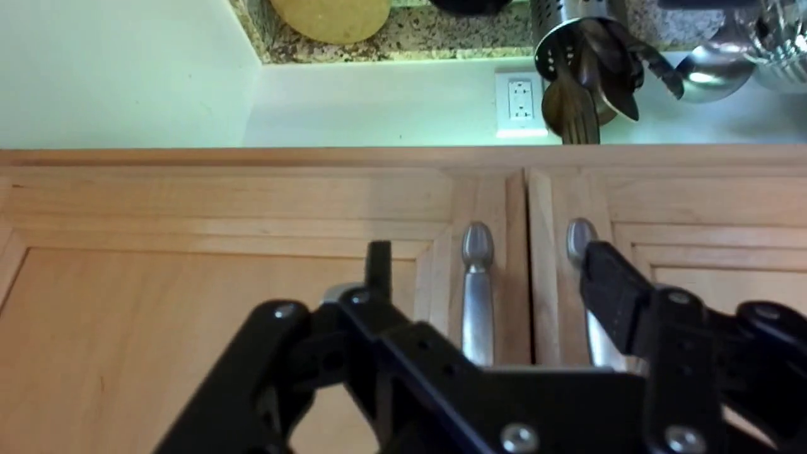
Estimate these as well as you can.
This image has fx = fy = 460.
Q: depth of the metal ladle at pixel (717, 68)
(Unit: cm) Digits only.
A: 51.4
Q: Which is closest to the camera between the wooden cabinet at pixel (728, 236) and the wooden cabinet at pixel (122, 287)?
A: wooden cabinet at pixel (728, 236)
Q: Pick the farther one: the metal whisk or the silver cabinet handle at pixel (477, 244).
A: metal whisk
